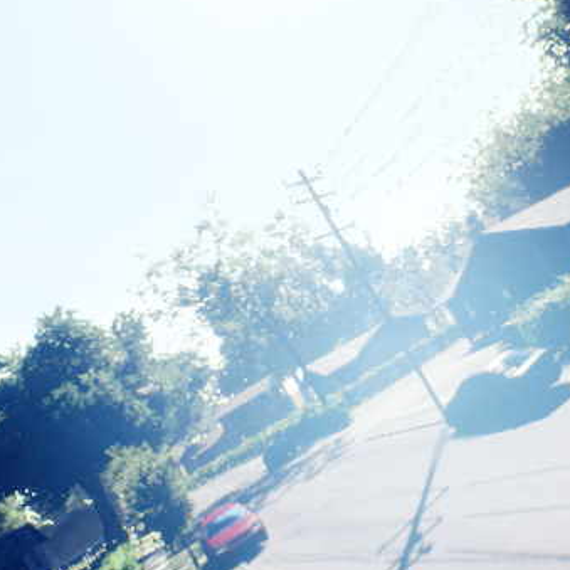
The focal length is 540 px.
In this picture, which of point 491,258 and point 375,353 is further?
point 375,353

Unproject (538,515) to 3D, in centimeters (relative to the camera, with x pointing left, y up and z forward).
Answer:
(-434, -392, 867)

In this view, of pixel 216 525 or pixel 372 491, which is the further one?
pixel 216 525

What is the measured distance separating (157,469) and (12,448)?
135ft

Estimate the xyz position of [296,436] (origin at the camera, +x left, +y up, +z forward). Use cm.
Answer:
(-157, -1466, 5310)

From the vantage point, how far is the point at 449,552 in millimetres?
9535

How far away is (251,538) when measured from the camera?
1908 centimetres

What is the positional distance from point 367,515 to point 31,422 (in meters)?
58.3

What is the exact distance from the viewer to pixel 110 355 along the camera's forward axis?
71.8m

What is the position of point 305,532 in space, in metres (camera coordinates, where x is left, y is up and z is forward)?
(-0.79, -7.93, 17.62)

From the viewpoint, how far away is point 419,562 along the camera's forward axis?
996 cm

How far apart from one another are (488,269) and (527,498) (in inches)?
988

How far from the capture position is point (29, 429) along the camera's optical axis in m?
59.7

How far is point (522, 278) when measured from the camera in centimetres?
3700

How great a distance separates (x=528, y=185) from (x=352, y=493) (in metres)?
54.5

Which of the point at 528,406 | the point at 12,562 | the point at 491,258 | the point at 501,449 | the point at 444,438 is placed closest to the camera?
the point at 501,449

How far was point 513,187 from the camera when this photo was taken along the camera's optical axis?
6322cm

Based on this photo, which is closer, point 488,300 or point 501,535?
point 501,535

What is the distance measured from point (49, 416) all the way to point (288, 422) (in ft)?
88.2

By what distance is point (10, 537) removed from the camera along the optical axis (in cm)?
5346

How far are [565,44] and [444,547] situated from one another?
55.7 meters

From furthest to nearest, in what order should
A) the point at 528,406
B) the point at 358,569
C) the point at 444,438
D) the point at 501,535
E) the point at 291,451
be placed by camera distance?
the point at 291,451
the point at 444,438
the point at 528,406
the point at 358,569
the point at 501,535

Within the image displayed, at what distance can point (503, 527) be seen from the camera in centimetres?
910
